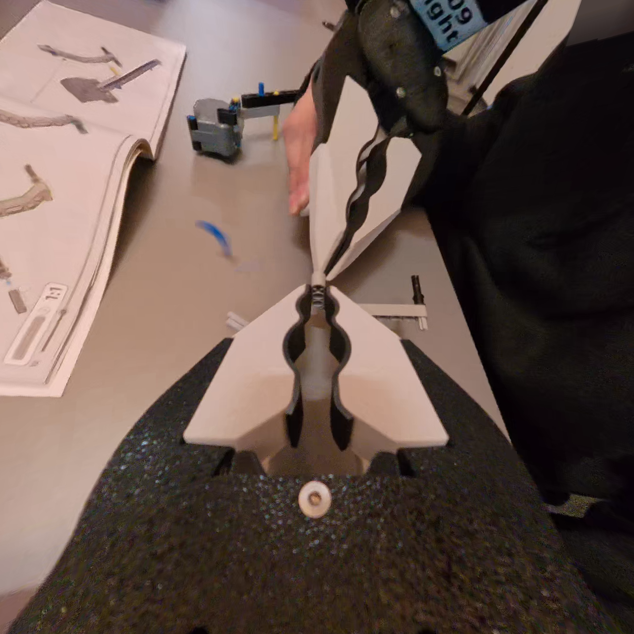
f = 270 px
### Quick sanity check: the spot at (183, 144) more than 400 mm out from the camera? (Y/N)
N.

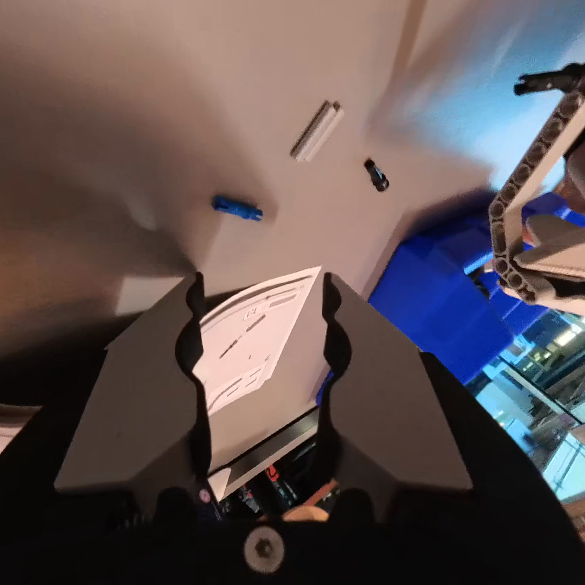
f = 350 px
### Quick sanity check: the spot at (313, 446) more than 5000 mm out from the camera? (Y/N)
N.

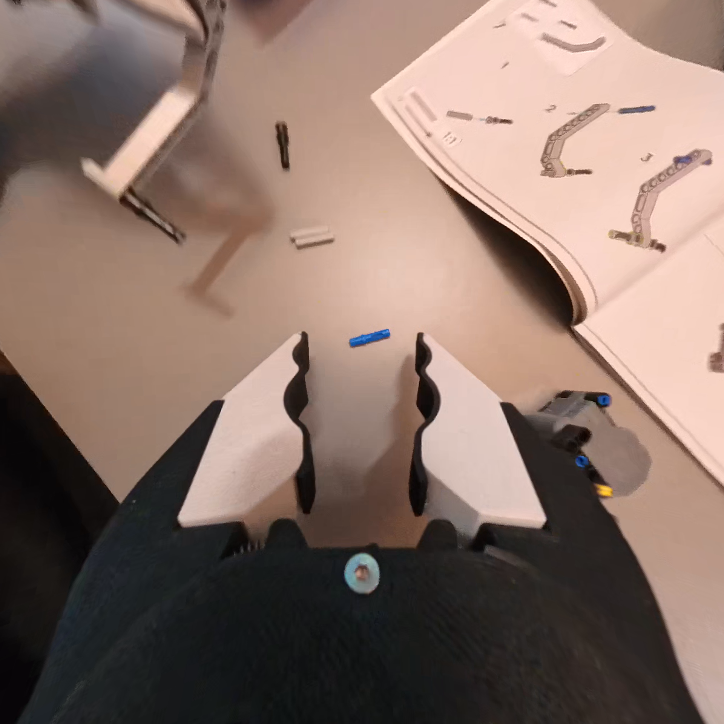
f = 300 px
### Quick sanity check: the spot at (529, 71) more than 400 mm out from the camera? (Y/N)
N.

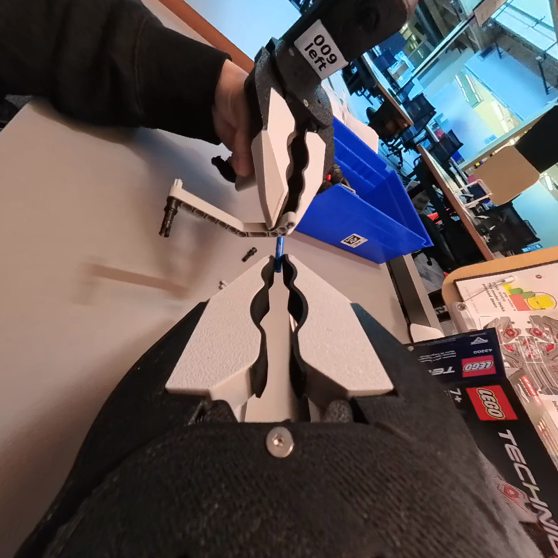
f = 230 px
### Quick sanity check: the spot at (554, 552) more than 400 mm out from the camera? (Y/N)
N.

